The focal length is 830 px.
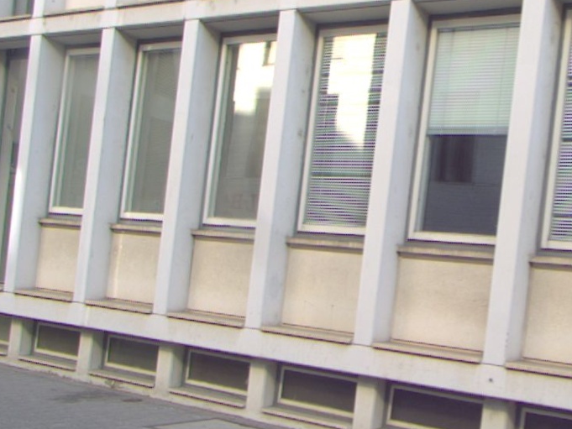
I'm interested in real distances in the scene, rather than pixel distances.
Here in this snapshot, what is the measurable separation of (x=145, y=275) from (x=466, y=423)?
4.21m

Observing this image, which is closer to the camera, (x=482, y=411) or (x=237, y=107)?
(x=482, y=411)

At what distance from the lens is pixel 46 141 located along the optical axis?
1091 cm

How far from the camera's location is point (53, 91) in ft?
36.0

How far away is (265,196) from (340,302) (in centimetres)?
126

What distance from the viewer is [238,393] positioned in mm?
8561

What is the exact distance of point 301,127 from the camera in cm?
843

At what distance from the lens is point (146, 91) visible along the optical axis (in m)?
10.3

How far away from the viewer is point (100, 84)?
10.0 m

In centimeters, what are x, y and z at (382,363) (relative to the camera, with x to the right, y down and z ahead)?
(84, 125, 715)

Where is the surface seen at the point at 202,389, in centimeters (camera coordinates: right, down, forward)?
(-87, 178, 885)

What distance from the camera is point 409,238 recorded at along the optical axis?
7519mm

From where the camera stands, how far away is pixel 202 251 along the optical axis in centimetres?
910

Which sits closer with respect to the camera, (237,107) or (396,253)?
(396,253)

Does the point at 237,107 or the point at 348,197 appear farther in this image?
the point at 237,107

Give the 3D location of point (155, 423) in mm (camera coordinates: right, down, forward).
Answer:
(-1187, 1861, 7795)

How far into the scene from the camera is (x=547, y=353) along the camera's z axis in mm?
6444

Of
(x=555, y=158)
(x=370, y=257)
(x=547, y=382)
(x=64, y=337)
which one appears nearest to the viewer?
(x=547, y=382)

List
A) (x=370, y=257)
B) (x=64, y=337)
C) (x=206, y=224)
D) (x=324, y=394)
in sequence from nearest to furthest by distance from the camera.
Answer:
(x=370, y=257), (x=324, y=394), (x=206, y=224), (x=64, y=337)

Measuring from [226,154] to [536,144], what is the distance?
12.1 ft

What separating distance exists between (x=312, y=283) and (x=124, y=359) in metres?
2.77

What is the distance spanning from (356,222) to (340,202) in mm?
575

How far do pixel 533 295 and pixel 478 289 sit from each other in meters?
0.51
